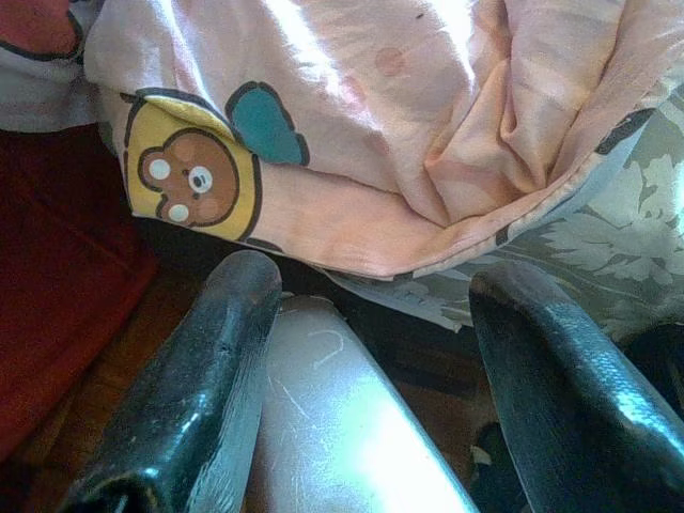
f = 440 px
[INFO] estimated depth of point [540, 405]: 7 cm.
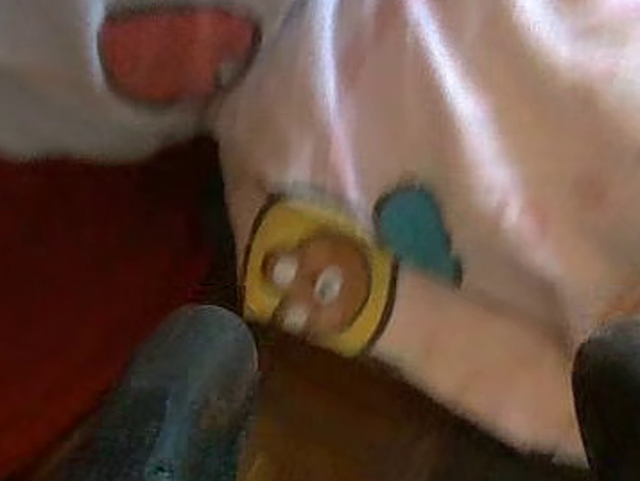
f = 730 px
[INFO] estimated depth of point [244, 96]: 30 cm.
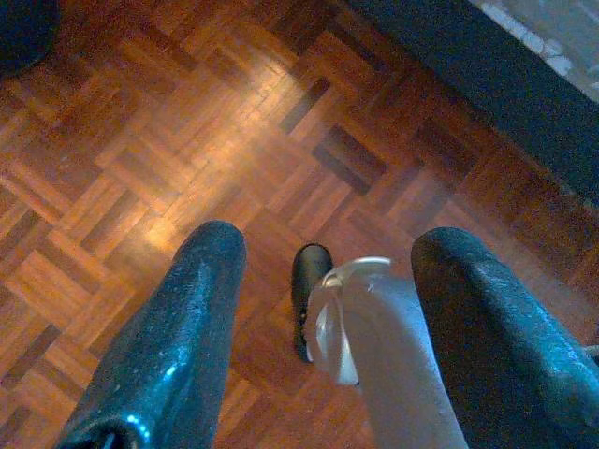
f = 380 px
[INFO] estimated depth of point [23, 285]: 63 cm.
